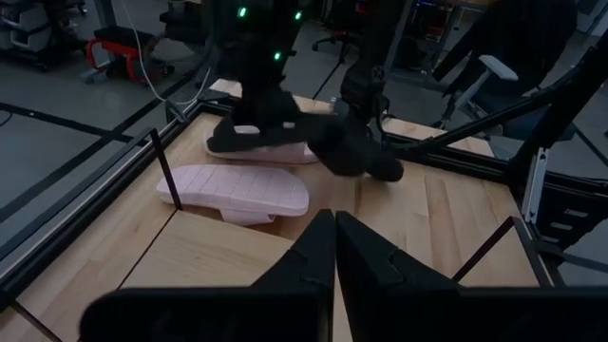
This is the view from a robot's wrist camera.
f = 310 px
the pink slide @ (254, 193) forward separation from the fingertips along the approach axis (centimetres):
32.4
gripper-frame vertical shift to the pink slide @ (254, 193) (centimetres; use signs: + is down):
12.8
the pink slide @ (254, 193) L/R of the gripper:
left
